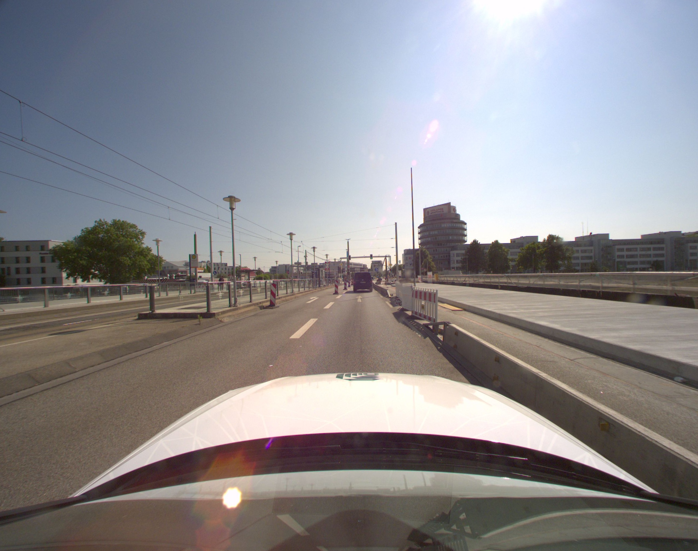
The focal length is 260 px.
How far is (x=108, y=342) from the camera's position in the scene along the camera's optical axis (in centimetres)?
572

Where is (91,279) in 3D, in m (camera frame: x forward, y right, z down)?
(71.53, -71.90, 1.50)

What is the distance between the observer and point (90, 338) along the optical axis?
611 cm

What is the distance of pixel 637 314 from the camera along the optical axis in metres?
7.38

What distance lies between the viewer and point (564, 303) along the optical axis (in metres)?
10.2

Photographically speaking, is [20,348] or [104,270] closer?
[20,348]

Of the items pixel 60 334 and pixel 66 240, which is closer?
pixel 60 334

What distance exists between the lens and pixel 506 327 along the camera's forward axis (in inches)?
309

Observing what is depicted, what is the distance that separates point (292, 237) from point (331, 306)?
859 cm

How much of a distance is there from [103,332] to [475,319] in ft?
36.1

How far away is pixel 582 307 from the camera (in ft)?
29.8

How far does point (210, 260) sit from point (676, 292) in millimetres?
44994

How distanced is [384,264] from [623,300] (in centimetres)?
4582

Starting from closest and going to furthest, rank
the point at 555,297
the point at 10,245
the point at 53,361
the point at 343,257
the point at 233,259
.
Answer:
the point at 53,361
the point at 233,259
the point at 555,297
the point at 343,257
the point at 10,245

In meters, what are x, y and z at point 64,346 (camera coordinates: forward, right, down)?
(5.37, -5.94, 1.48)

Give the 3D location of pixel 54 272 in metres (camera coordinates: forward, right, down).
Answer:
(71.31, -81.84, -0.42)

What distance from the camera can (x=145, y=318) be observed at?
29.2ft

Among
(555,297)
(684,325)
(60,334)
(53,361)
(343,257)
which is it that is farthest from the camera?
(343,257)

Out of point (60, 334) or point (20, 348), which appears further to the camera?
point (60, 334)

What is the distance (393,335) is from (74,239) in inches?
3673

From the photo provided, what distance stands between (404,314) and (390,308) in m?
1.99

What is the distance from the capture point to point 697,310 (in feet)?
24.6

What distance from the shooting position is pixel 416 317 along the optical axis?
9.13m
